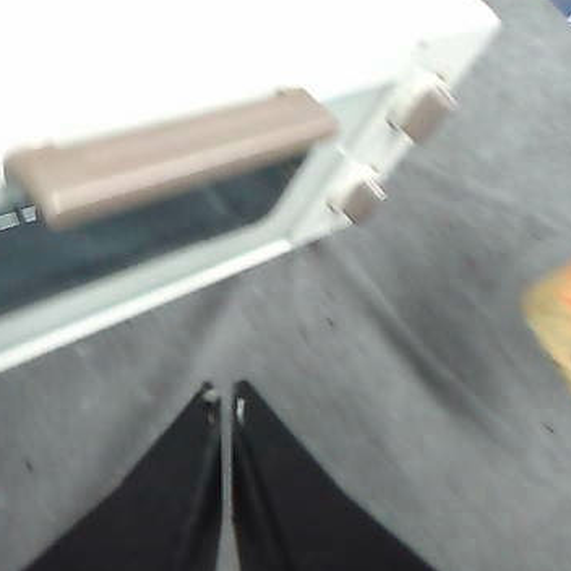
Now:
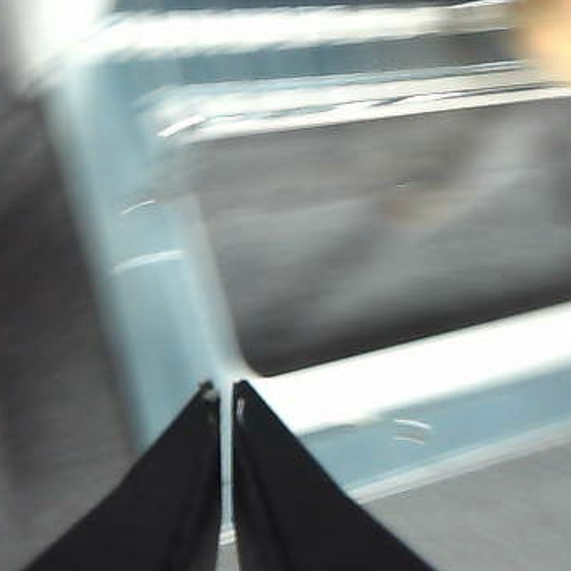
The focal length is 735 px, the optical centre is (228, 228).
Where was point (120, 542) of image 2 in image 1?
on the gripper
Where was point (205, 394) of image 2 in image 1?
on the gripper
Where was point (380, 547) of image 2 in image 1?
on the gripper
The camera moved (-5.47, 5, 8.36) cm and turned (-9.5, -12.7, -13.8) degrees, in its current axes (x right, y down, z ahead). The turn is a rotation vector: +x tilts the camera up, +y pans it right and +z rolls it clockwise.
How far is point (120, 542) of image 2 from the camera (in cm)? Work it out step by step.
Same point in image 1: it moves with the camera, so can't triangulate
Estimated depth ≈ 7.5 cm
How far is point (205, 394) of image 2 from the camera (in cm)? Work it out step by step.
Same point in image 1: it moves with the camera, so can't triangulate
Estimated depth ≈ 11.3 cm
